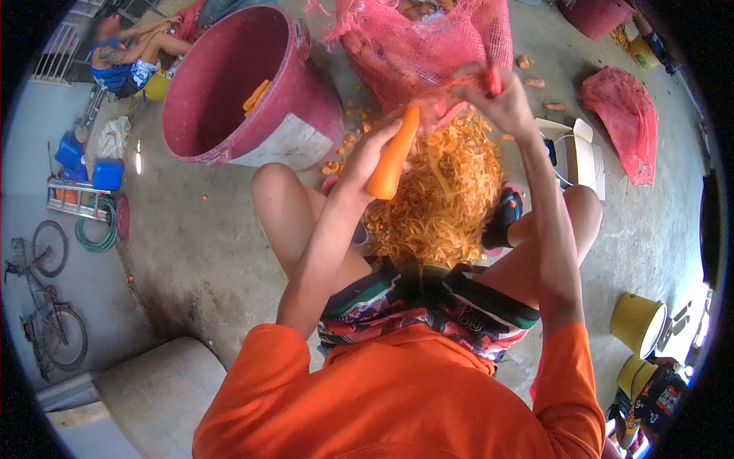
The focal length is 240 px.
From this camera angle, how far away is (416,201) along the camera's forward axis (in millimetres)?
752

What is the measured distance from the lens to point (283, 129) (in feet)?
1.61

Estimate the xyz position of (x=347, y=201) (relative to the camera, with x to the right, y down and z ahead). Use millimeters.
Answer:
(-15, -40, 330)

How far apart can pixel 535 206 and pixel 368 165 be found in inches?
10.00

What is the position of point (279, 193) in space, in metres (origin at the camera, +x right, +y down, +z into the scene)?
(-0.133, -0.062, 0.383)

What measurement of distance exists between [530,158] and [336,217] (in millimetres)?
298

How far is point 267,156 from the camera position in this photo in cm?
55.6

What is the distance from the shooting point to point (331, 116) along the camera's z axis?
26.55 inches

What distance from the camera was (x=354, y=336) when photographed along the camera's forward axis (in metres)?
0.41

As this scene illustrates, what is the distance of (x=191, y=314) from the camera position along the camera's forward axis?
1.13 metres

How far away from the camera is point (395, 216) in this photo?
80.7 cm

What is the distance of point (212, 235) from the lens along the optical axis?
1034mm

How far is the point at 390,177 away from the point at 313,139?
0.41 m

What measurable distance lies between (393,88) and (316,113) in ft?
0.81

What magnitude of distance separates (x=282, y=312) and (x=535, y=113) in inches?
42.07

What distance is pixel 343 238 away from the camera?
35.3cm

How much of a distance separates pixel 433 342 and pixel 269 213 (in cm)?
35.9

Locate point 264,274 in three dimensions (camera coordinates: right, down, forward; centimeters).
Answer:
(-41.1, 19.3, 97.1)
